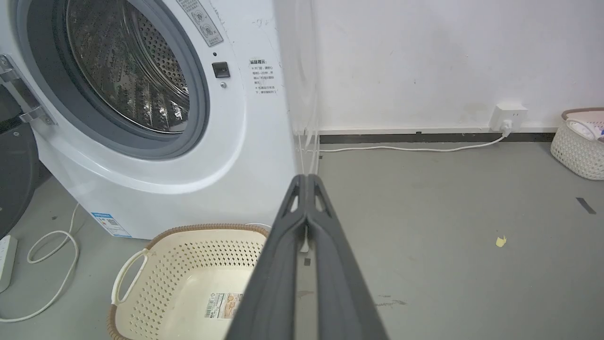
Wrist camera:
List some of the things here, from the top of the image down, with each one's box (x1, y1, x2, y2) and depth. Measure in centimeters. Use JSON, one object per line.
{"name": "white washing machine", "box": [0, 0, 318, 239], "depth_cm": 60.7}
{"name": "white wall socket", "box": [489, 103, 528, 132], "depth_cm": 78.8}
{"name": "white power cord", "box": [320, 120, 512, 153], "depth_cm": 80.6}
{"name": "beige plastic laundry basket", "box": [108, 224, 268, 340], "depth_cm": 57.9}

